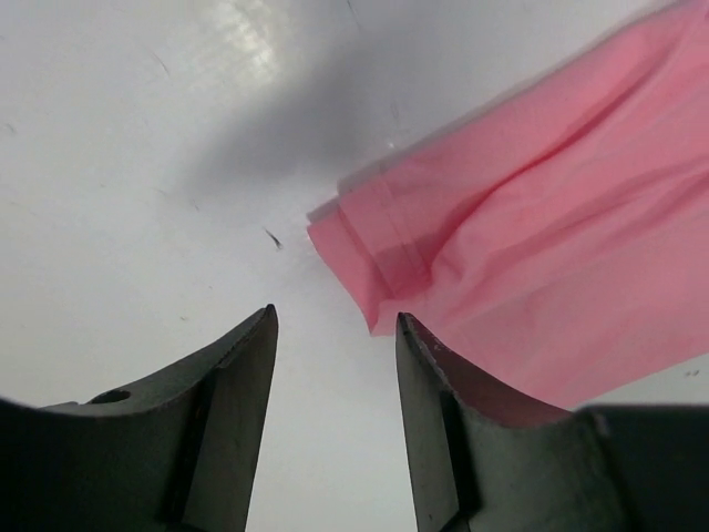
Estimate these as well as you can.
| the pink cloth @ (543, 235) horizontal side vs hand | right |
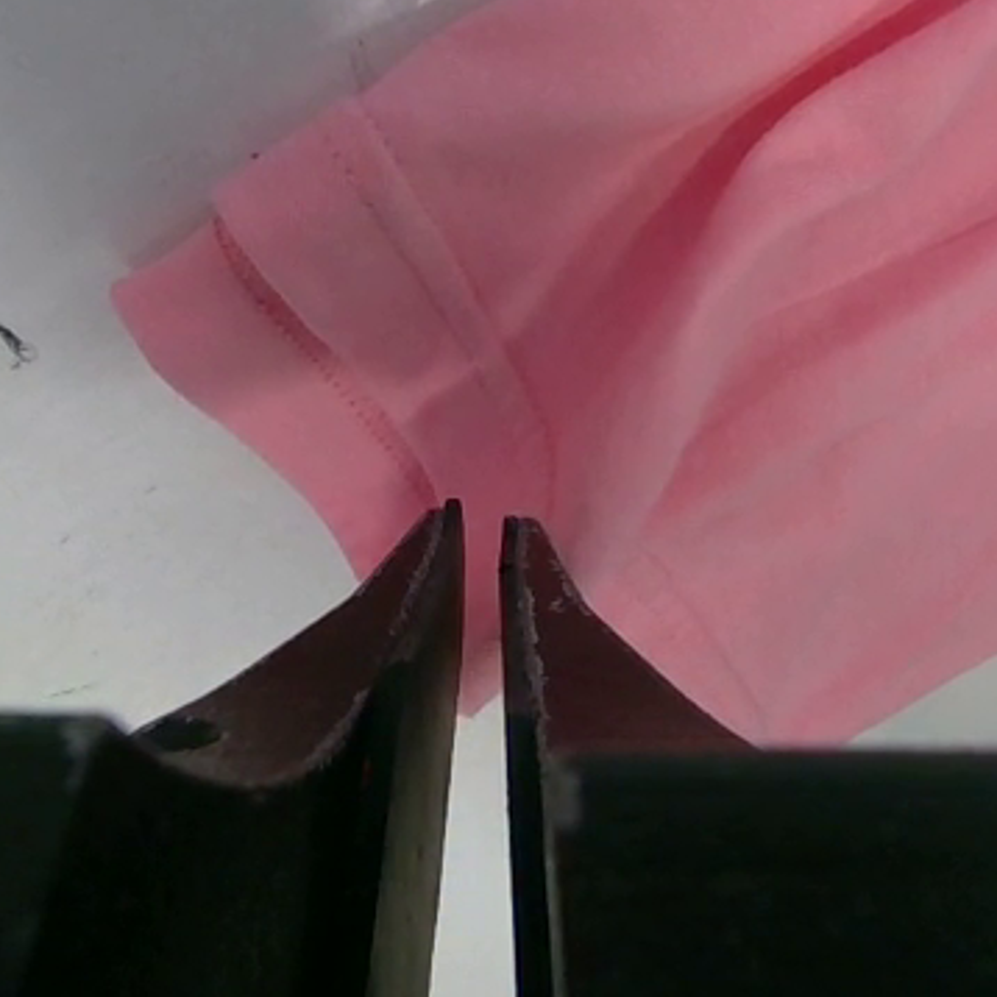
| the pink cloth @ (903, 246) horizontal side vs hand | right |
